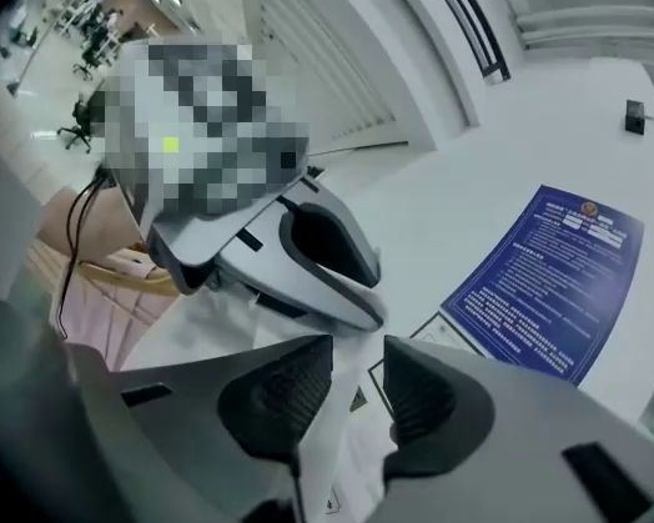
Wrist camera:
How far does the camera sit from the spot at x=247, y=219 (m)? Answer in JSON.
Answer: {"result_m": 0.112}
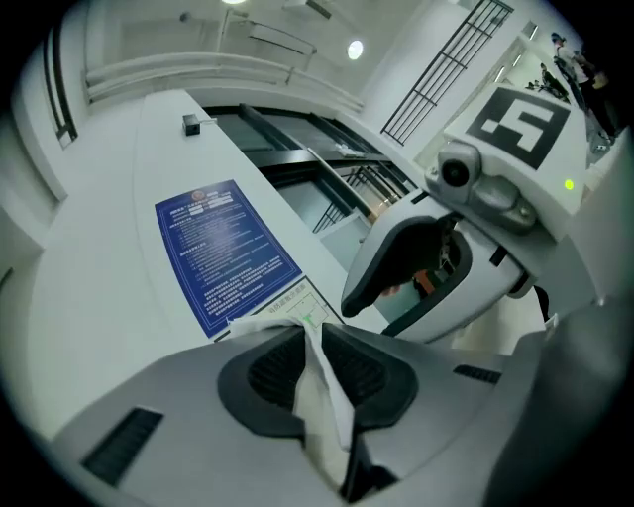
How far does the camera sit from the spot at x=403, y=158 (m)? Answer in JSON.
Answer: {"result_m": 2.934}
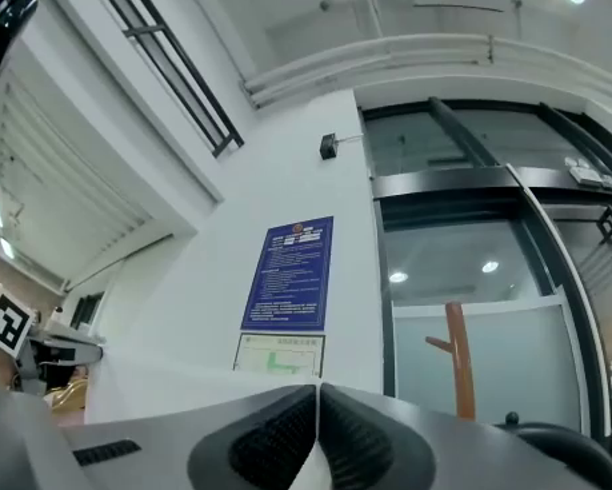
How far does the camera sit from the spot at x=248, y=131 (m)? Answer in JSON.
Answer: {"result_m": 2.510}
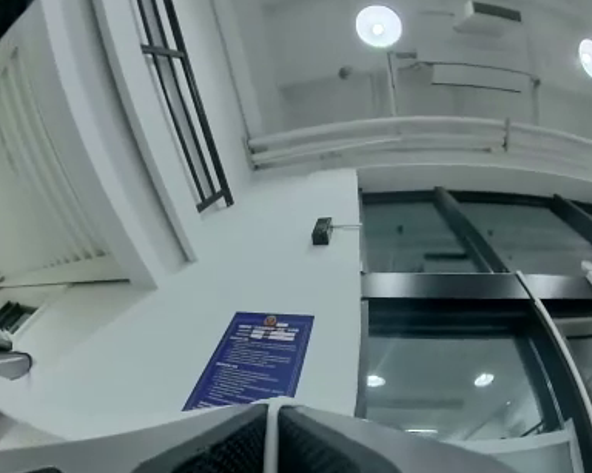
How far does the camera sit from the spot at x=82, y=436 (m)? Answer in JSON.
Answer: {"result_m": 0.373}
